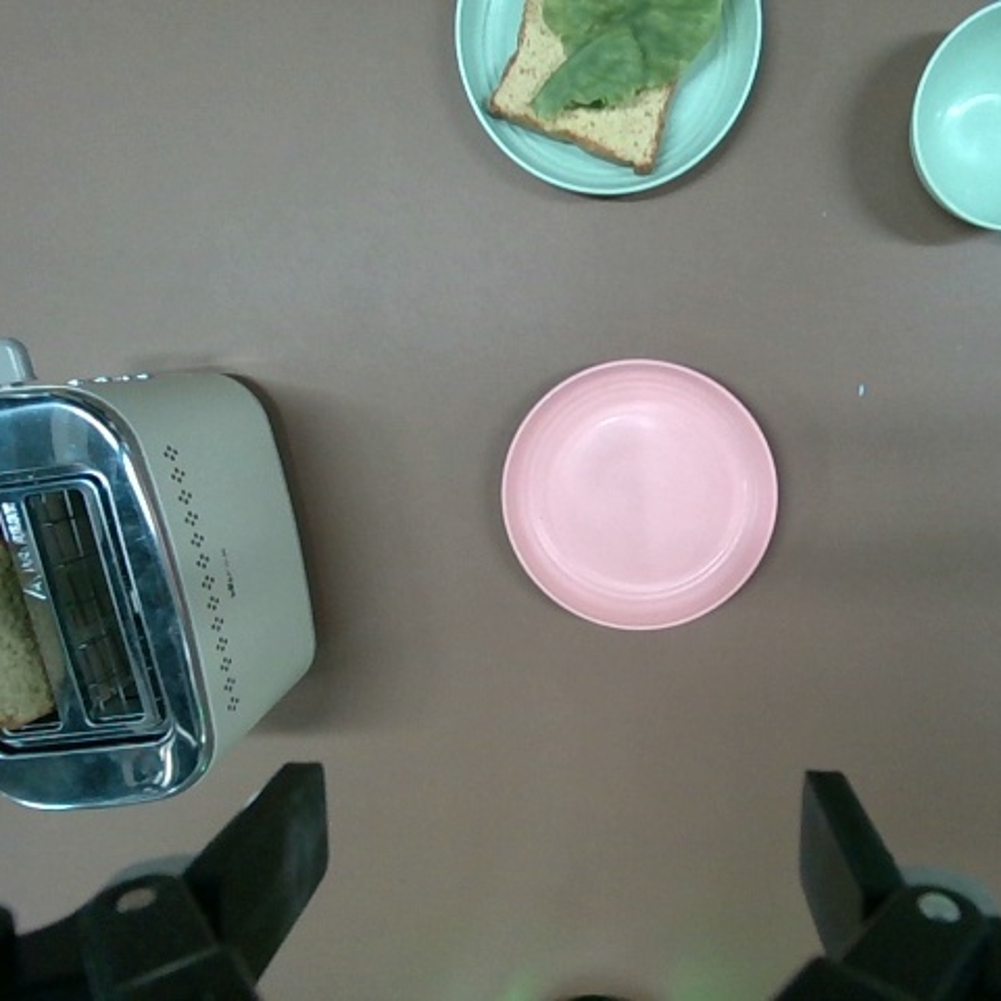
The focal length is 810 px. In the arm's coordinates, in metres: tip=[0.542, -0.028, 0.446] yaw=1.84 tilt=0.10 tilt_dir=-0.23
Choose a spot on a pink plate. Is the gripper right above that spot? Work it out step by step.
Pink plate: pixel (639, 493)
Spot straight below the gripper: (629, 490)
Error right in the picture: about 0.006 m
Error up in the picture: about -0.003 m
Picture right, in the arm's axes = (cos(yaw), sin(yaw)) = (cos(1.84), sin(1.84)) = (-0.266, 0.964)
Picture up, in the arm's axes = (-sin(yaw), cos(yaw)) = (-0.964, -0.266)
Move = error right * picture right + error up * picture up = 0.006 * (-0.266, 0.964) + (-0.003) * (-0.964, -0.266) = (0.001, 0.007) m
Goal = tip + move = (0.542, -0.028) + (0.001, 0.007) = (0.543, -0.021) m
Distance to move = sqrt(0.001^2 + 0.007^2) = 0.007 m
Lined up (within 0.02 m)? 0.007 < 0.02, so yes
